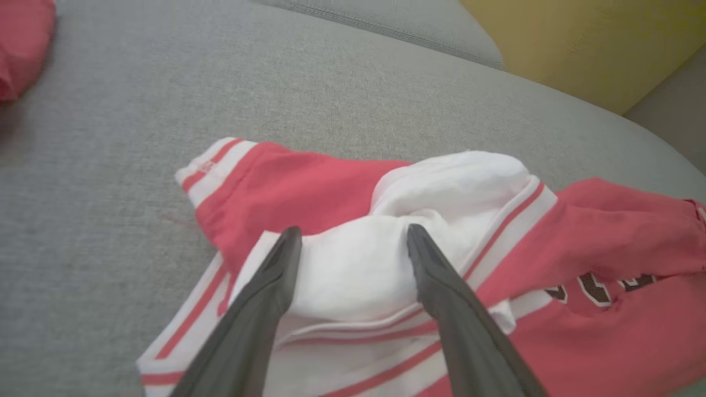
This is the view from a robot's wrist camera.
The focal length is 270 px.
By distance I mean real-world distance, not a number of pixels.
Euclidean distance the spot at column 499, row 221 to the spot at column 63, row 157 - 199 millimetres
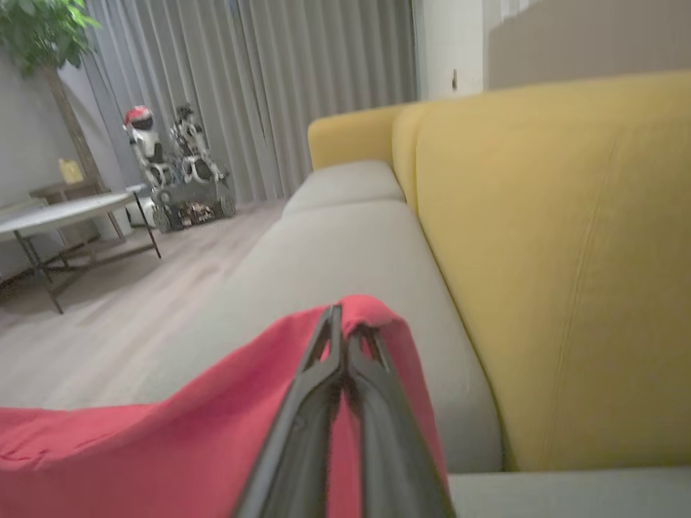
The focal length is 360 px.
Euclidean distance the spot at column 238, row 87 to the spot at column 458, row 78 - 2277 millimetres
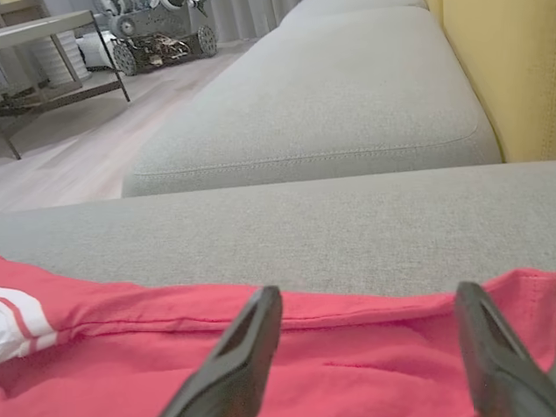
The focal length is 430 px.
Euclidean distance the spot at column 343, row 318 to the spot at column 167, row 163 - 507 millimetres
